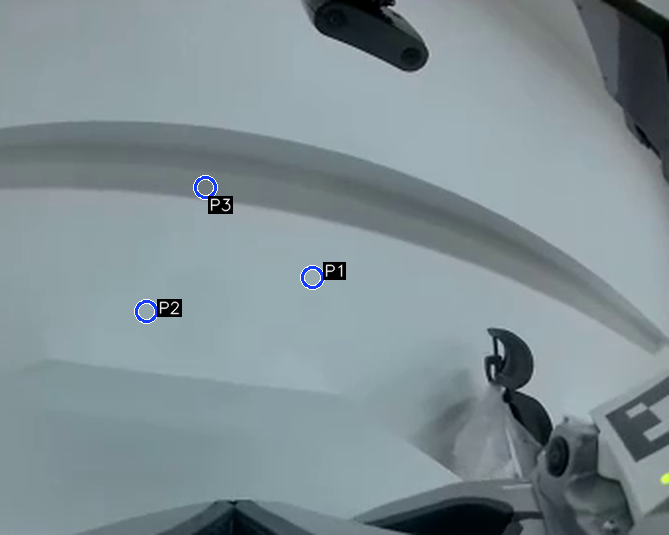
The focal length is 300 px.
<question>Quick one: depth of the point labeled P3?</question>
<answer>90 cm</answer>
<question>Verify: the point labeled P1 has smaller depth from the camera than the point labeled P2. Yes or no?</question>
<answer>no</answer>
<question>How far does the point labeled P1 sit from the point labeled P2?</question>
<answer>54 cm</answer>
